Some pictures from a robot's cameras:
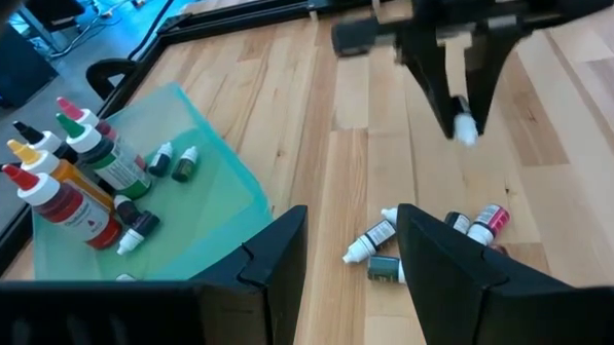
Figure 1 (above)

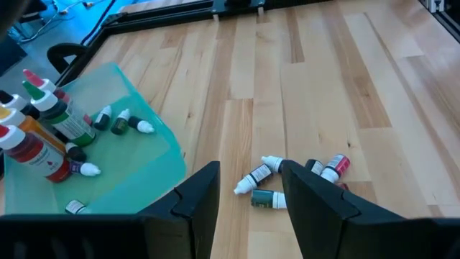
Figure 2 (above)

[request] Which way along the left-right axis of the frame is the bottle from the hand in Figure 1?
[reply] Left
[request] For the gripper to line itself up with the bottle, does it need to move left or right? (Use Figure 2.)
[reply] Left
